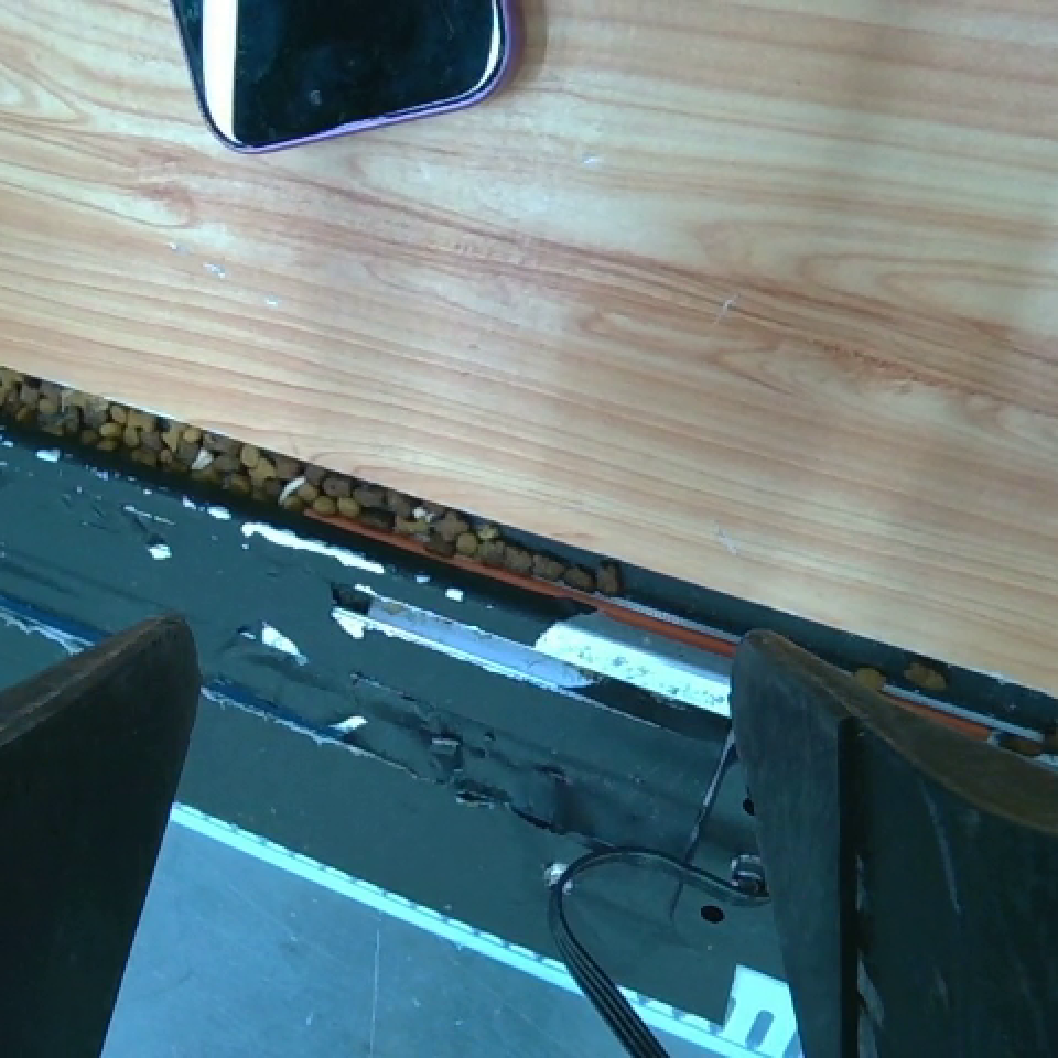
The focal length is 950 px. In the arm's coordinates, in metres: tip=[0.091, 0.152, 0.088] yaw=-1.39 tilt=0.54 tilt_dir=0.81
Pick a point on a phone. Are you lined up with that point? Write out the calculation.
Phone: at (316, 67)
Spot straight below the gripper: (588, 465)
Gap right in the image: about -0.054 m
Gap up in the image: about 0.082 m
Image right, in the arm's axes = (cos(yaw), sin(yaw)) = (cos(-1.39), sin(-1.39)) = (0.180, -0.984)
Image up, in the arm's axes = (-sin(yaw), cos(yaw)) = (0.984, 0.180)
Move = gap right * image right + gap up * image up = -0.054 * (0.180, -0.984) + 0.082 * (0.984, 0.180) = (0.071, 0.068) m
Goal = tip + move = (0.091, 0.152) + (0.071, 0.068) = (0.162, 0.220) m
Distance to move = sqrt(0.071^2 + 0.068^2) = 0.098 m
Lined up (within 0.02 m)? 0.098 >= 0.02, so no
